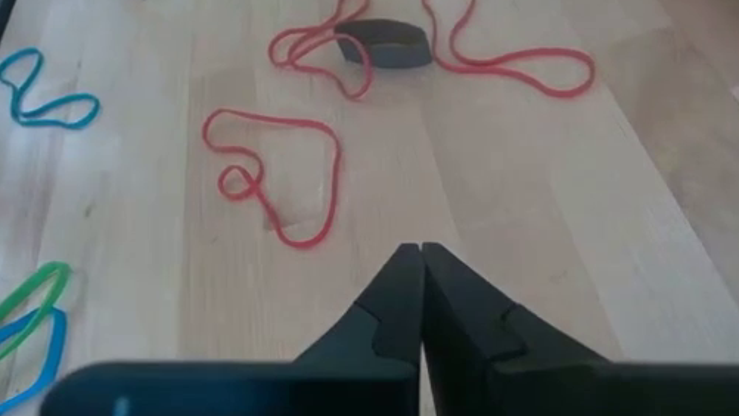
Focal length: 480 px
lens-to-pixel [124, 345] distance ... 23.3 centimeters
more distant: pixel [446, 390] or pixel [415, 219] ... pixel [415, 219]
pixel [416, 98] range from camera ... 26.5 centimeters
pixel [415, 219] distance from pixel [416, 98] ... 7.5 centimeters
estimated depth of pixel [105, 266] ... 26.0 centimeters
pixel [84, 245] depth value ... 27.1 centimeters
